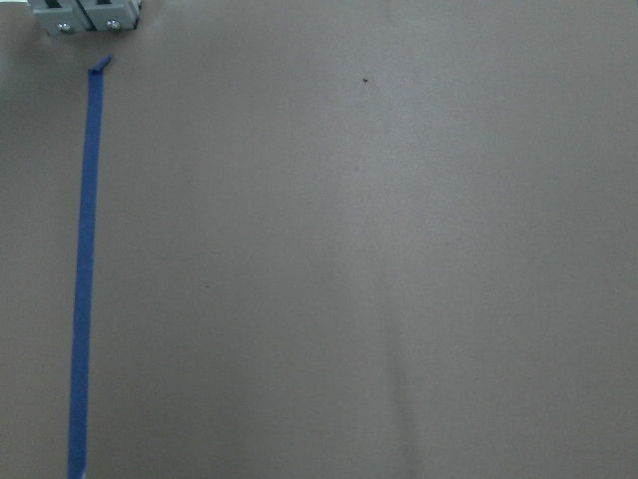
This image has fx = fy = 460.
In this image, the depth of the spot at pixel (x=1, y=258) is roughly 28.3 centimeters.
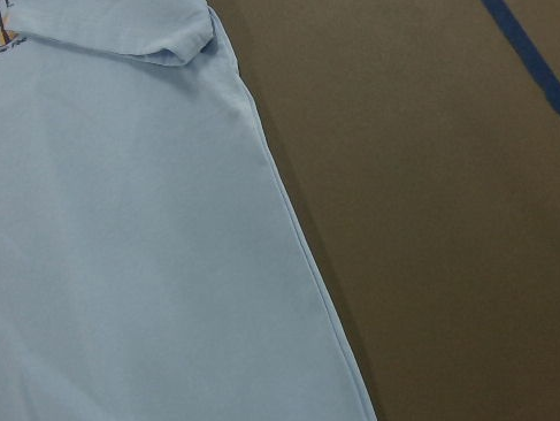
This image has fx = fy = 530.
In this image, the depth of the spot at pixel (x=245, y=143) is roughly 32.3 centimeters.
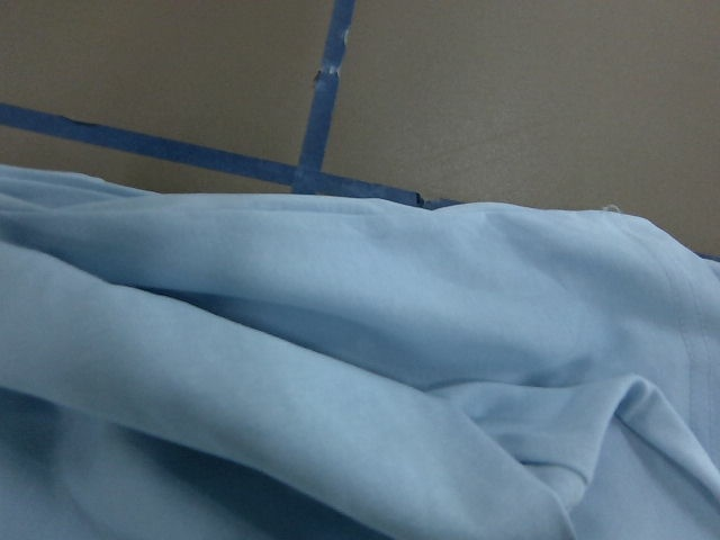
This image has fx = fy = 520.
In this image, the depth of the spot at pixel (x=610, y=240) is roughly 20.4 centimeters.
